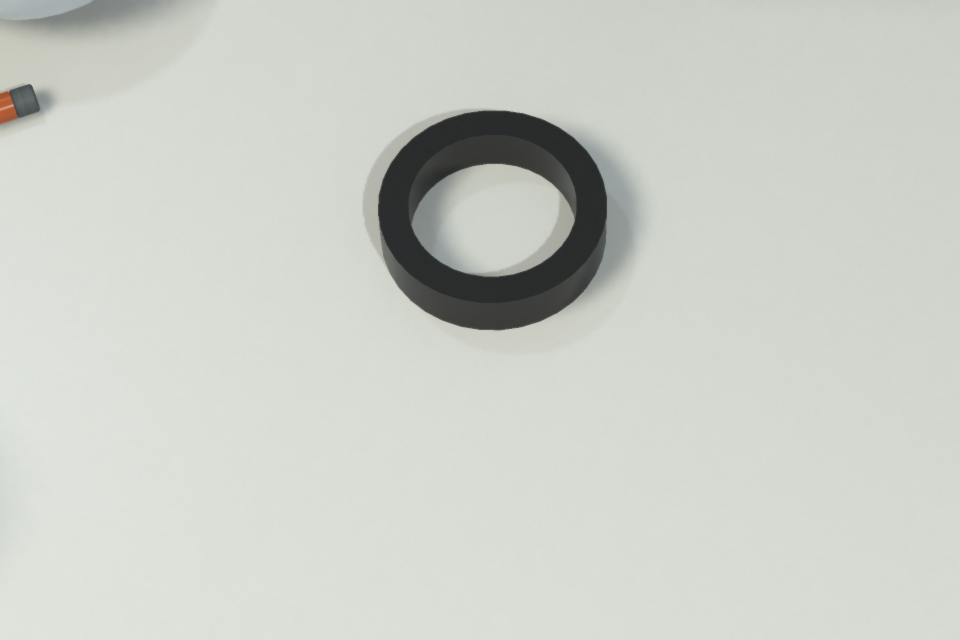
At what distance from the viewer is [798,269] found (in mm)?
1223

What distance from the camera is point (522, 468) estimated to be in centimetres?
117.5

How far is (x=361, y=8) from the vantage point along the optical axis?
1.30 m

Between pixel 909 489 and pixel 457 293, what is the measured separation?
215mm

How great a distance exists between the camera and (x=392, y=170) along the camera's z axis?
1227mm

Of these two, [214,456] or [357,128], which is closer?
[214,456]

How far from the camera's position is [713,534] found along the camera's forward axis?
1.16 m

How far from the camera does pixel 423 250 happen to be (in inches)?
47.43

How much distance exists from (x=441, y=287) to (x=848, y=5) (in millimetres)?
259

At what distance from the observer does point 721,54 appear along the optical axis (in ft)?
4.21

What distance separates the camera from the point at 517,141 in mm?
1237

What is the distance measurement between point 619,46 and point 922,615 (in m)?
0.32

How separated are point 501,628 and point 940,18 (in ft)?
1.25

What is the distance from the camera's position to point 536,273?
1.20m

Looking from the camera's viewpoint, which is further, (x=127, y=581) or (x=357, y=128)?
(x=357, y=128)

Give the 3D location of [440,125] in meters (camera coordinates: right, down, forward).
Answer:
(-0.018, -0.089, 1.239)

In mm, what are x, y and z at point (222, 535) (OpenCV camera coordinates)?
(-111, 93, 1162)

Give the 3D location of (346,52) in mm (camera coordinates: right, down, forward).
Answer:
(-64, -128, 1290)

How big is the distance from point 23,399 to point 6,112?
0.489 ft

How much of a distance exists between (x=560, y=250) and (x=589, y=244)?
0.044 feet
